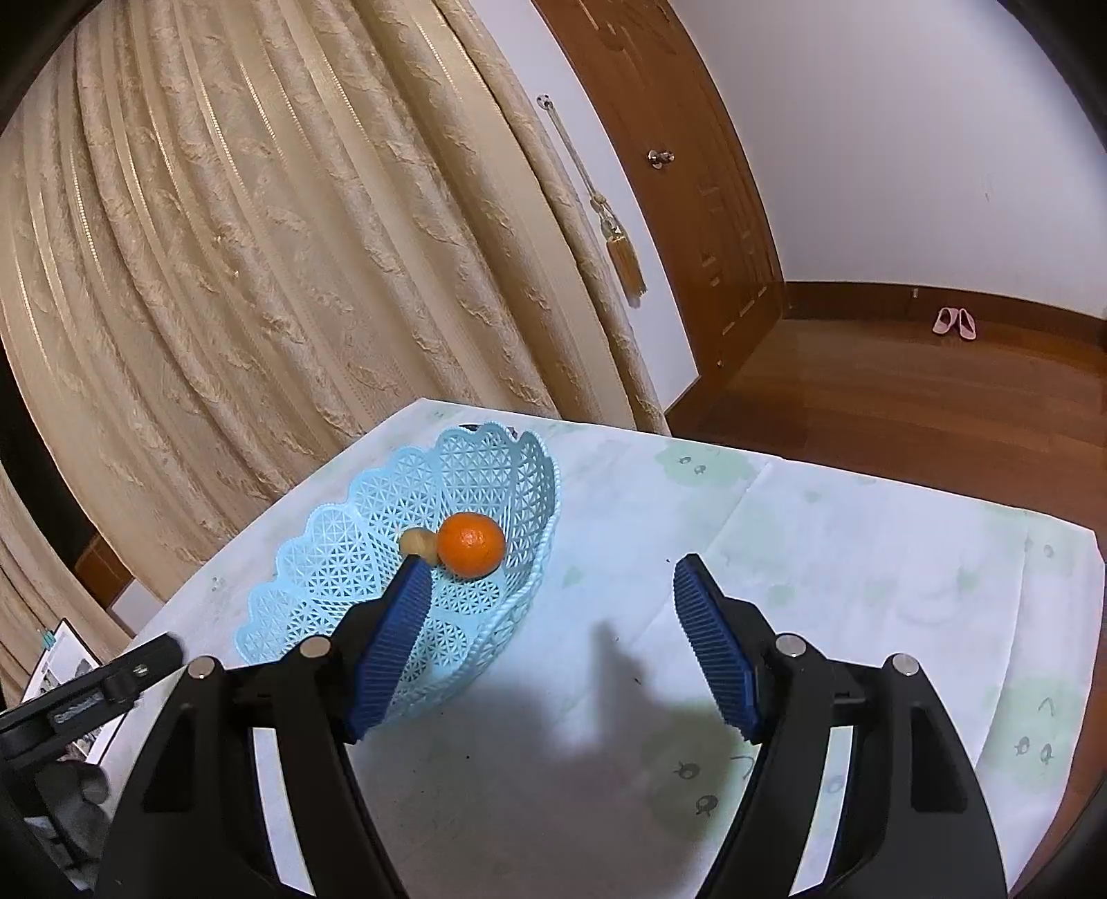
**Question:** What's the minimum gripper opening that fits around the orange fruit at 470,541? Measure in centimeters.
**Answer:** about 3.7 cm

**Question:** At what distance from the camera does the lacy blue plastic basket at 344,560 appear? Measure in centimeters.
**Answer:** about 27.3 cm

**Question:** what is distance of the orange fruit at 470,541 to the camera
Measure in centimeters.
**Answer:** about 21.8 cm

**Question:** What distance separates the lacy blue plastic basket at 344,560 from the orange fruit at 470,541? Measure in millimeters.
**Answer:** about 122 mm

